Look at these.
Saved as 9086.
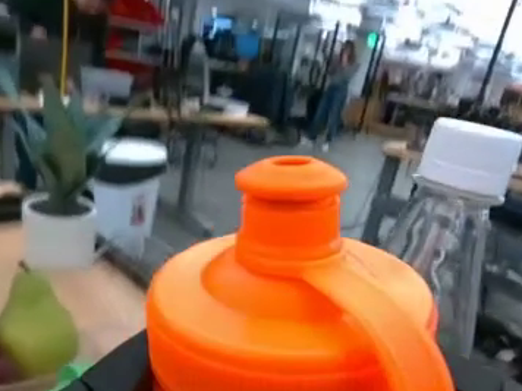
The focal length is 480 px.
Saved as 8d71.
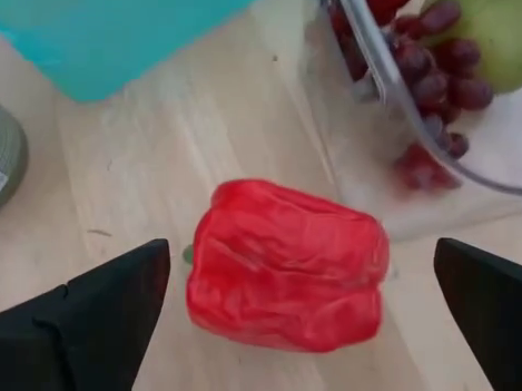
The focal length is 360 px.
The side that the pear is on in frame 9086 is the left.
